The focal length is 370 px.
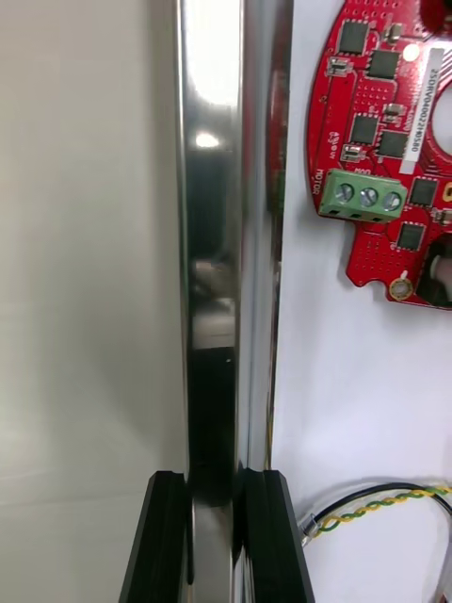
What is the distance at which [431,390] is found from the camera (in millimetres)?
119

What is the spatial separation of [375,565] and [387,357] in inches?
3.65

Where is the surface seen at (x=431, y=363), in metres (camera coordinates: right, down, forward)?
(0.067, 0.020, 0.116)

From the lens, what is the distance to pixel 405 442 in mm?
125

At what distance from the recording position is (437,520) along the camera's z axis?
13.9 centimetres

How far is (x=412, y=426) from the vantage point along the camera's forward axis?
4.86 inches

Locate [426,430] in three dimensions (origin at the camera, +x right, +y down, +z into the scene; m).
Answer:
(0.070, 0.044, 0.124)

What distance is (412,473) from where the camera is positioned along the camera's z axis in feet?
0.426

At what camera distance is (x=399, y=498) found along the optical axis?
132 millimetres

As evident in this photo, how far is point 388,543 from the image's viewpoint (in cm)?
14.1

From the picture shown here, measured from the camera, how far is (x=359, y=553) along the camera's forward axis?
0.142 meters
